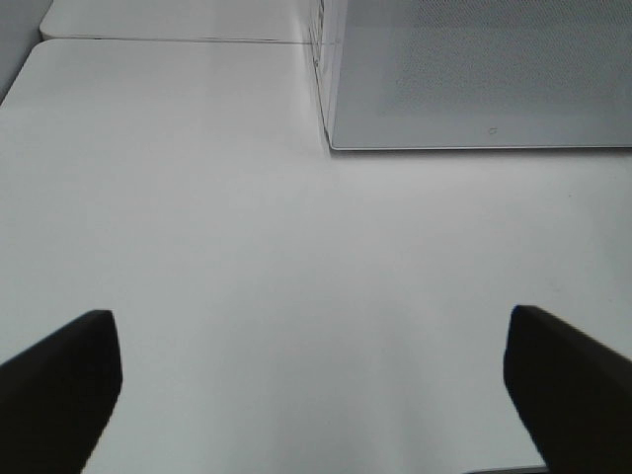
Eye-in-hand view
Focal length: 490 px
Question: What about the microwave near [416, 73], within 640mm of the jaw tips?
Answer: Yes

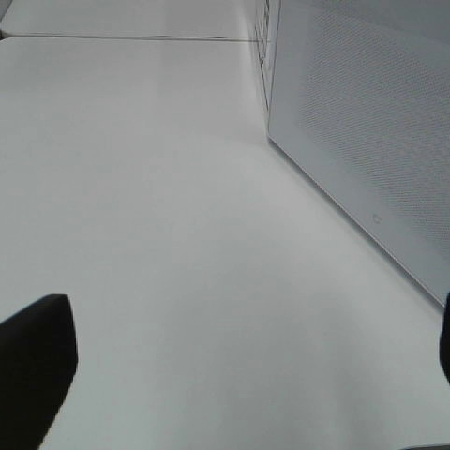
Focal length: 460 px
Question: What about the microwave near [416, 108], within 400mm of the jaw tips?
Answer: Yes

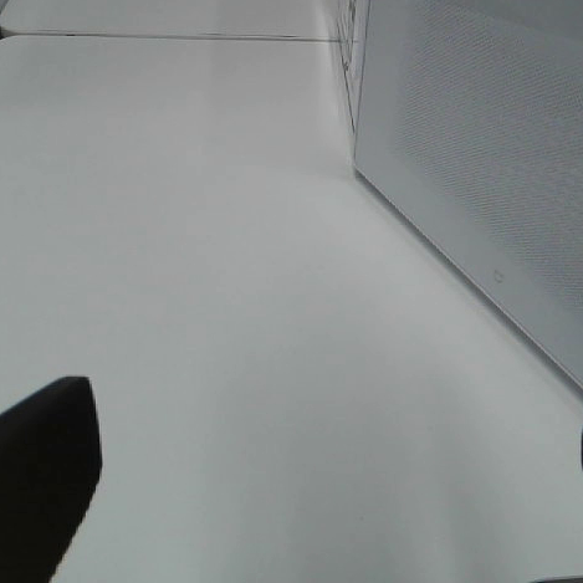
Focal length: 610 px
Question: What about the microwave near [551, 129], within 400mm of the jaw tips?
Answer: Yes

